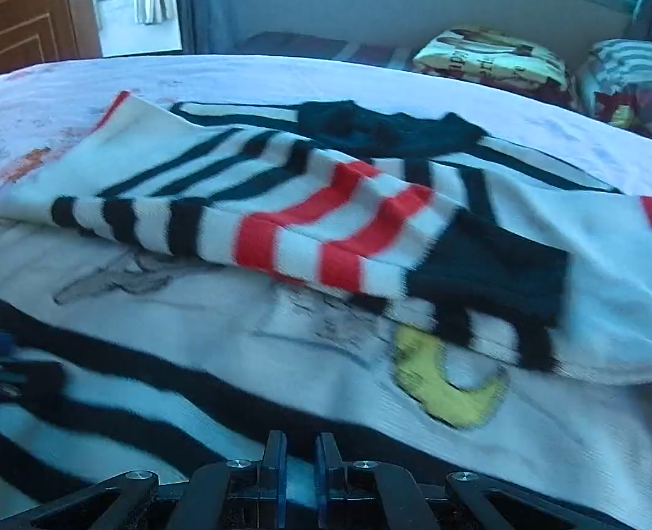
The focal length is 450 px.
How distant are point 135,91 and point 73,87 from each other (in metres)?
0.14

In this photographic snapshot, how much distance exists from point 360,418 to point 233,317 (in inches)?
2.89

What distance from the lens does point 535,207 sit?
0.26 meters

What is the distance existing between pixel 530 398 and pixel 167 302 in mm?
168

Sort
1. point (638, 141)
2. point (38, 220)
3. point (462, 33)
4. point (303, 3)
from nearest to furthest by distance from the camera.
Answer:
point (38, 220), point (638, 141), point (462, 33), point (303, 3)

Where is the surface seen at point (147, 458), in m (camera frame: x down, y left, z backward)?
(0.069, 0.065, -0.145)

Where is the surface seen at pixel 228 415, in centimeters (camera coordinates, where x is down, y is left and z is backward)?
(5.7, 3.7, -16.4)

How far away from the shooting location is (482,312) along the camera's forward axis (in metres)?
0.20

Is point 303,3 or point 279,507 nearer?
point 279,507

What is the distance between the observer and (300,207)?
0.807ft

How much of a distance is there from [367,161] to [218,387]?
188 mm

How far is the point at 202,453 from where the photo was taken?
0.15m

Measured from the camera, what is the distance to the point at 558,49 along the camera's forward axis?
1.50 meters

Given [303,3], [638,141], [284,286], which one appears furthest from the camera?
[303,3]

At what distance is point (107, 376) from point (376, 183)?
176mm

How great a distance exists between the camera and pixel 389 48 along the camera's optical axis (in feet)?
5.46

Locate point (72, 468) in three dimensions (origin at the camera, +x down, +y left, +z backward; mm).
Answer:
(74, 96, -140)

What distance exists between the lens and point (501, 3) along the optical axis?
1.49 meters

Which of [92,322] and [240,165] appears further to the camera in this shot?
[240,165]

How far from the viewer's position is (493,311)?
0.19 meters

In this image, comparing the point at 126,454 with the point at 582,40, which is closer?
the point at 126,454

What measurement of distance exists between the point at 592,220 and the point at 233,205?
0.22 m

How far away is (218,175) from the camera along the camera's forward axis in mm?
270
